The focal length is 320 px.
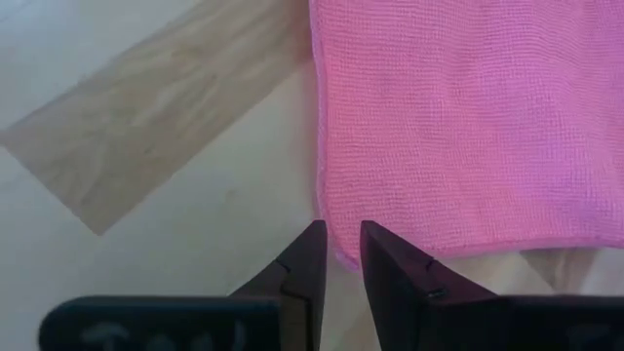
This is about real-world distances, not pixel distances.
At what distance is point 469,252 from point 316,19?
0.118m

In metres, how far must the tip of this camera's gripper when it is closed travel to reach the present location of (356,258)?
0.020

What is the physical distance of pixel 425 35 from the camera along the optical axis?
14.3 centimetres

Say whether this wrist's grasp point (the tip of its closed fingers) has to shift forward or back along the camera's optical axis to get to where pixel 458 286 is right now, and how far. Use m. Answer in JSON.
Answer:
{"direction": "back", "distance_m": 0.048}

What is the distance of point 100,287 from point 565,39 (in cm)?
23.7

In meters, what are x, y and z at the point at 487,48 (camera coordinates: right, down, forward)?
(0.084, -0.062, 0.151)

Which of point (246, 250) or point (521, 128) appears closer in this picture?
point (246, 250)

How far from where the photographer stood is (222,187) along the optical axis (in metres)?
0.117

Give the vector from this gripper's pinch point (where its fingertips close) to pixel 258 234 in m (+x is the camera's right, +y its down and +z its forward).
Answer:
(-0.031, 0.003, 0.009)

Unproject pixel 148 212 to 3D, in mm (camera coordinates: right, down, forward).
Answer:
(-57, 12, 109)

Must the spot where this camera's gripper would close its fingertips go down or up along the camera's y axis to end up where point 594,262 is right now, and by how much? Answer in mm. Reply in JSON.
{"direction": "down", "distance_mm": 25}

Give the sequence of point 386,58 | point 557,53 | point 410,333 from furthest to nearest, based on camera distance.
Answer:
point 557,53, point 386,58, point 410,333

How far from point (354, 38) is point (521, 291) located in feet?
0.448

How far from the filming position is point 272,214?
12.0cm

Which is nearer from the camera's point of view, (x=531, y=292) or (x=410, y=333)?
(x=410, y=333)

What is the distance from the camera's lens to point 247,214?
4.65 inches

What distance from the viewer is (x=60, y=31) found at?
4.41 inches

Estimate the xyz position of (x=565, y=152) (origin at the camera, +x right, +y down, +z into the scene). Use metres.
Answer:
(0.120, -0.012, 0.149)

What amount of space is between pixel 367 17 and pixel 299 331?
0.429 ft

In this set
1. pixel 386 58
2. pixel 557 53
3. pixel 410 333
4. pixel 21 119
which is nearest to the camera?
pixel 410 333

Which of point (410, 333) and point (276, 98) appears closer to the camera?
point (410, 333)

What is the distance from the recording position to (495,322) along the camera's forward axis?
0.038m

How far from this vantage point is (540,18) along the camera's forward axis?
0.162 metres

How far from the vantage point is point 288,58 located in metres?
0.134

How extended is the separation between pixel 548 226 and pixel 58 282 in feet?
0.640

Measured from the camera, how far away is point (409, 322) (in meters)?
0.064
